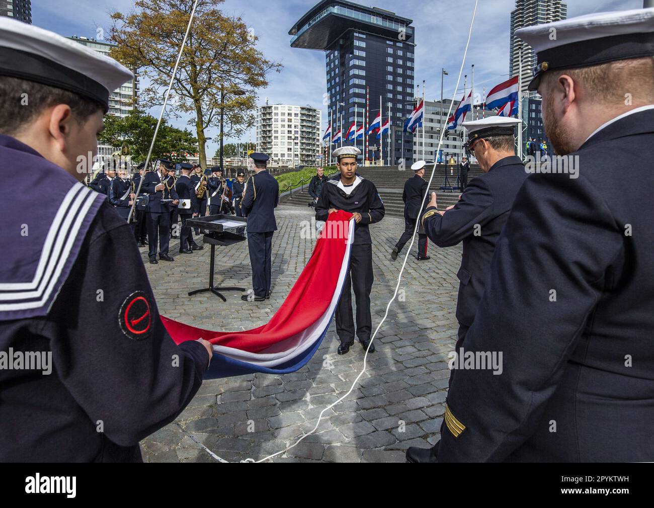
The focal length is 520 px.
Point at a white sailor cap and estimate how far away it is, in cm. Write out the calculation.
Position in the image: (489, 128)
Edge pixels: (468, 133), (520, 121)
Size in pixels = √((520 - 468)² + (133 - 121)²) = 53 px
True size ≈ 30.0 cm
Distance = focal length × true size / size in pixels = 520 × 30.0 / 53 = 294.3 cm
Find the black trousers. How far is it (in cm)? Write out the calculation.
Position in the image: (361, 296)
Edge pixels: (350, 340), (363, 245)
Size in pixels = √((363 - 350)² + (340 - 245)²) = 96 px
True size ≈ 80.6 cm
Distance = focal length × true size / size in pixels = 520 × 80.6 / 96 = 436.6 cm
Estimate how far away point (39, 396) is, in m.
1.509
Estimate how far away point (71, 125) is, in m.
1.591
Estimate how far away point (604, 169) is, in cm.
152.3
